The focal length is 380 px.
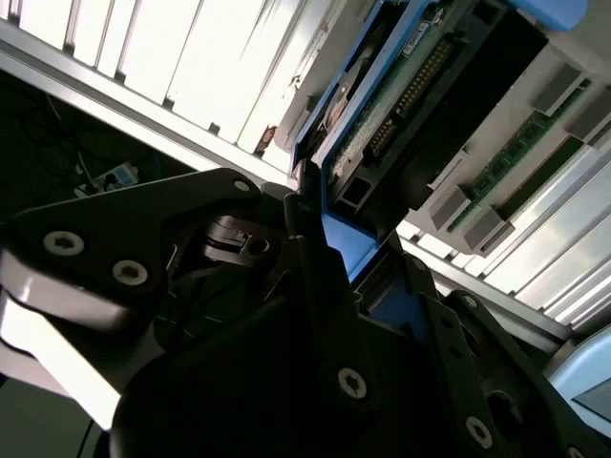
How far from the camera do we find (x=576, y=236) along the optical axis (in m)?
0.332

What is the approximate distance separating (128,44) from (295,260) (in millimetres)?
263

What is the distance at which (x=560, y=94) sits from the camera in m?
0.247

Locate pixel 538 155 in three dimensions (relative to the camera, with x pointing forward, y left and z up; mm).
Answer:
(291, -182, 56)

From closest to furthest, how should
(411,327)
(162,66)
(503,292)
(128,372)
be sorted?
(128,372)
(411,327)
(162,66)
(503,292)

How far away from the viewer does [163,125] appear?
1.001 ft

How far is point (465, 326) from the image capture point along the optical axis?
0.374 ft

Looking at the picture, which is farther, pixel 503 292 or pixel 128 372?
pixel 503 292

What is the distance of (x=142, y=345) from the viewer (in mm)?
68

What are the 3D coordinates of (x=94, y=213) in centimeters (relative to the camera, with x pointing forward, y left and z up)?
(7.6, 4.3, 0.3)

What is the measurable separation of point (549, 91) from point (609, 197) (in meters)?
0.122

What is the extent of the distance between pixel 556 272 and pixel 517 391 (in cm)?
31.3

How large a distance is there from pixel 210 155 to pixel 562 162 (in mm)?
274

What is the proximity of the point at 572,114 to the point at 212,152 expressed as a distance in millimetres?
275

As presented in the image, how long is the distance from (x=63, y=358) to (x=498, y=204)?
32.4 centimetres

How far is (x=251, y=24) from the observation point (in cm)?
26.3

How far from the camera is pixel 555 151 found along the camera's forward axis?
286 millimetres

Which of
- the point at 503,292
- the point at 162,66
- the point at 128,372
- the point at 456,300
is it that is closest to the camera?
the point at 128,372

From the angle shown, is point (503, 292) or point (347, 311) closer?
point (347, 311)

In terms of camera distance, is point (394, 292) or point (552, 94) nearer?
point (394, 292)

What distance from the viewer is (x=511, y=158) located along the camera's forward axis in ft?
0.899

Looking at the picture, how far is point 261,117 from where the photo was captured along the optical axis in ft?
0.973

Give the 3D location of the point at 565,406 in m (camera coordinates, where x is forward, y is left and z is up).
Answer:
(0.094, -0.066, -0.045)
